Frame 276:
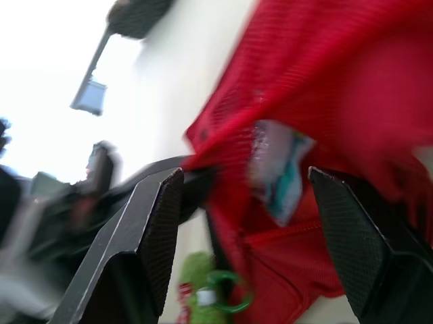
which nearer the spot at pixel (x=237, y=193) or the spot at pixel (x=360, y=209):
The spot at pixel (x=360, y=209).
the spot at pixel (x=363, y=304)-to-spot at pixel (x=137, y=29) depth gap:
0.372 m.
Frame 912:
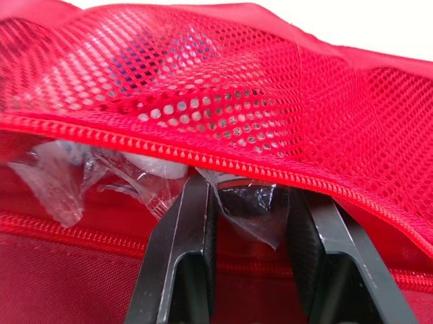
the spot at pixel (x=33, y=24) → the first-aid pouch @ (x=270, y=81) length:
0.093 m.
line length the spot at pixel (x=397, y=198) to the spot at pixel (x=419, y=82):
0.084 m.
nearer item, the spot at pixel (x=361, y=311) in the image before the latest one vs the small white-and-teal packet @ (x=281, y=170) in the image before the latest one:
The spot at pixel (x=361, y=311) in the image before the latest one.
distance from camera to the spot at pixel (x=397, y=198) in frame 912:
0.086 m.
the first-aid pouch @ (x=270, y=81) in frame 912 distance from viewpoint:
0.102 m.
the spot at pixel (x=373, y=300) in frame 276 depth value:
0.063 m.
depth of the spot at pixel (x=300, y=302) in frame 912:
0.071 m.
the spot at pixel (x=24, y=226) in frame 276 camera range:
0.128 m.
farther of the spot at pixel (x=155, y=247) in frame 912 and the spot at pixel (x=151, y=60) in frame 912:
The spot at pixel (x=151, y=60) in frame 912.
